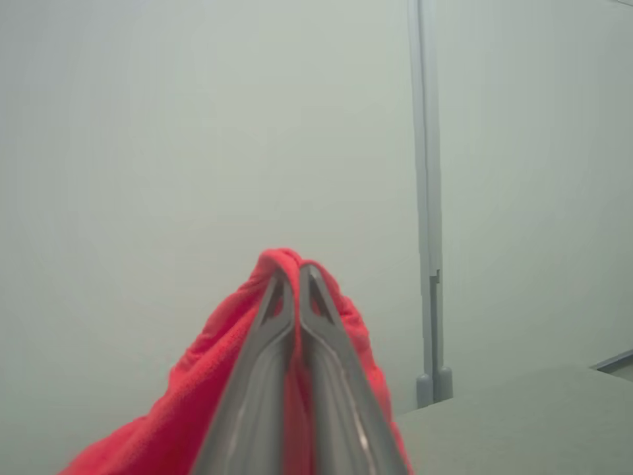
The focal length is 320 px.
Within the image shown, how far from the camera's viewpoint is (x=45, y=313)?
494mm

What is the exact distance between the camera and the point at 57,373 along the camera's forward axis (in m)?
0.51

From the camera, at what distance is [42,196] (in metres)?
0.48

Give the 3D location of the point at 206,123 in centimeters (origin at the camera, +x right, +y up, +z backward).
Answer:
(-18.6, 19.4, -54.3)

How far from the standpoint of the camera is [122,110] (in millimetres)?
513

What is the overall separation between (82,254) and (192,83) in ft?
1.11

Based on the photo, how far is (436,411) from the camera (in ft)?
1.65

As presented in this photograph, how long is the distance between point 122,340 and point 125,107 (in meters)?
0.40

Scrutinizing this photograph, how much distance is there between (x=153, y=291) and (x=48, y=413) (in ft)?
0.91

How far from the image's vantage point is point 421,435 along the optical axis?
0.44m

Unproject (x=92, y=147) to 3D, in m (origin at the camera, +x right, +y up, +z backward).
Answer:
(-0.365, 0.147, -0.506)

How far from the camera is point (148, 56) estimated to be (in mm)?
514

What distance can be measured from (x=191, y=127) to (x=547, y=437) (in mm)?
713

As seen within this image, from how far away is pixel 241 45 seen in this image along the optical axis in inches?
21.55

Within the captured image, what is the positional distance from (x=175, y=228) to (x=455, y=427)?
0.54m

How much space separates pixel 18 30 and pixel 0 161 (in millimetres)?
203

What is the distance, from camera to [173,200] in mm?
541

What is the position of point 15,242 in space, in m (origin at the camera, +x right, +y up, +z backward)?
(-0.477, -0.007, -0.472)
